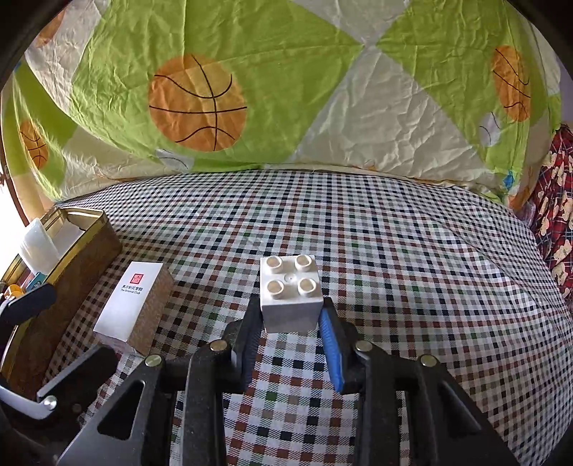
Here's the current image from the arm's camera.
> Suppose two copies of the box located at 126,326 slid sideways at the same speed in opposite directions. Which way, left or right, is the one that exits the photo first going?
left
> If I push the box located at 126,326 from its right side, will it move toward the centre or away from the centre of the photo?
away from the centre
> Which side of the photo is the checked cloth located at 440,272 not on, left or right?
left
